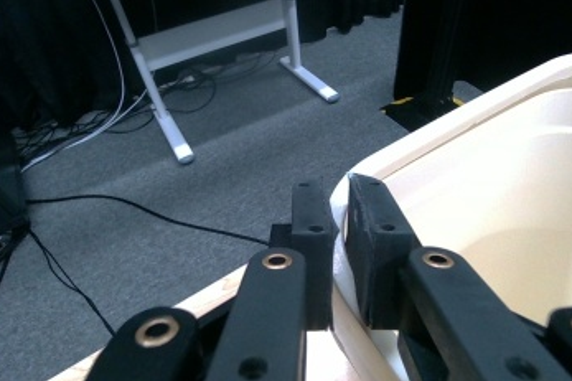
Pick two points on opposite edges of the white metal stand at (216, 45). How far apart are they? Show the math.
Physical span: about 78.5 cm
Opposite edges: (142, 76), (296, 12)
Apparent span = sqrt((296 - 142)^2 + (76 - 12)^2) = 167 px
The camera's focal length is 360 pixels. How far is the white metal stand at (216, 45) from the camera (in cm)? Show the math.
Distance from the camera = focal length * physical span / apparent span = 360 * 78.5 / 167 = 169.2 cm
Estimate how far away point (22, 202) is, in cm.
130.4
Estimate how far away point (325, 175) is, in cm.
141.1
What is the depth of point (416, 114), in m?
1.62
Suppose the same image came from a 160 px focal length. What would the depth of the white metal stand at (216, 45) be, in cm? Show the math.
Distance from the camera = focal length * physical span / apparent span = 160 * 78.5 / 167 = 75.2 cm
